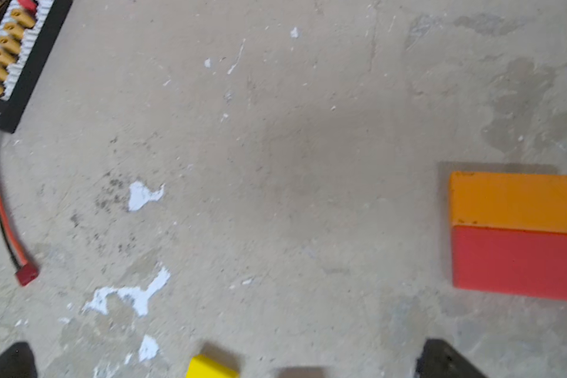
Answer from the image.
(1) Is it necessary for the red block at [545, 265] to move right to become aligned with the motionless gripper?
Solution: Nope.
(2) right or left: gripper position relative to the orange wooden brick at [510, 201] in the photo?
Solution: left
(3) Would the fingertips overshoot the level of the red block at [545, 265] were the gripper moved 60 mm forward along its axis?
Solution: Nope.
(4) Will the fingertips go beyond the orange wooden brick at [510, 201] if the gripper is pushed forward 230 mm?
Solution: Yep.
